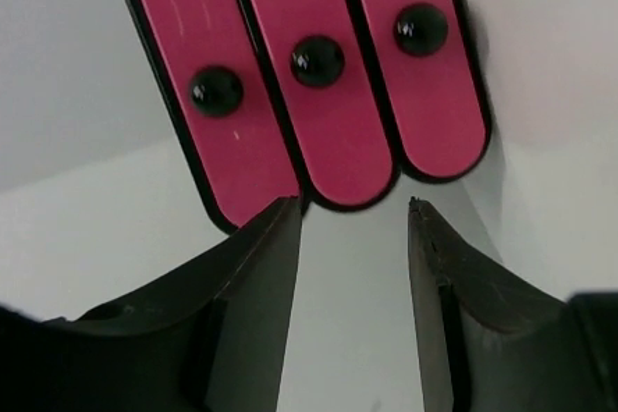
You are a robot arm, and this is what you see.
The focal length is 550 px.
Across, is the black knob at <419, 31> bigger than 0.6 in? Yes.
